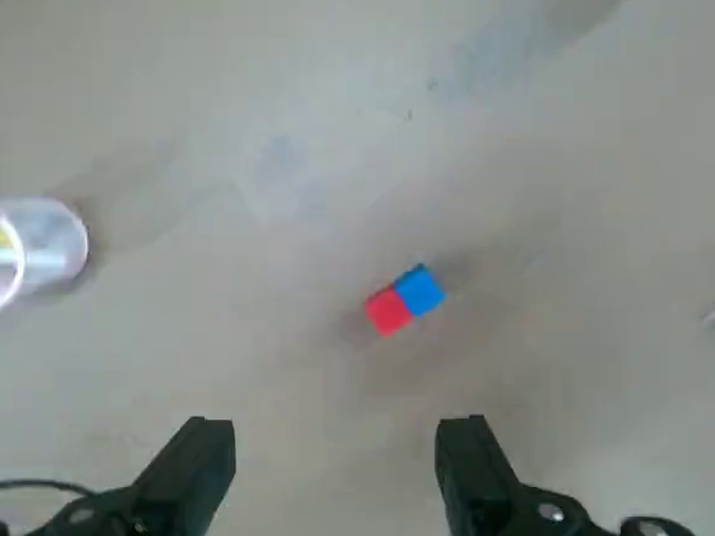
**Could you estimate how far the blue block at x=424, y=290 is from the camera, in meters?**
The blue block at x=424, y=290 sits about 0.447 m away.

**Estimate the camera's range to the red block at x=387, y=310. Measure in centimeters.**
I'd estimate 45.1 cm.

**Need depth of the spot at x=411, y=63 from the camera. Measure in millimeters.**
It's about 439 mm away.

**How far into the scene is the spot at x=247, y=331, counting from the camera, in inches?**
Close to 19.3 in.

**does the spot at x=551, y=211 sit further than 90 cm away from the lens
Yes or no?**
No

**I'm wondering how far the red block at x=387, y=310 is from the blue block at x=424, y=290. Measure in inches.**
I get 1.6 in.

